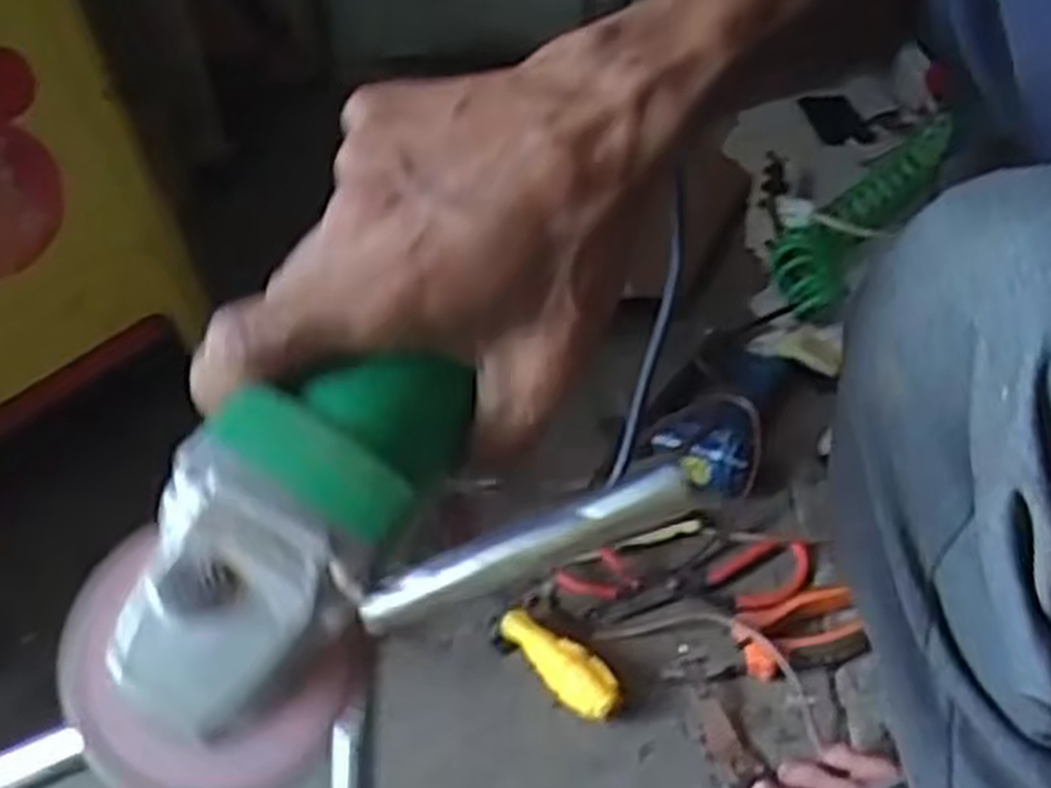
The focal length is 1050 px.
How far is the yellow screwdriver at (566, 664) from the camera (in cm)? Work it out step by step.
Edge pixels: (501, 616), (617, 708)
True span across the line of sight ~ 10.2 cm
Span in the image = sqrt((617 - 501)**2 + (708 - 616)**2) = 148 px
Depth = focal length * true span / span in the image = 1050 * 10.2 / 148 = 72.4 cm
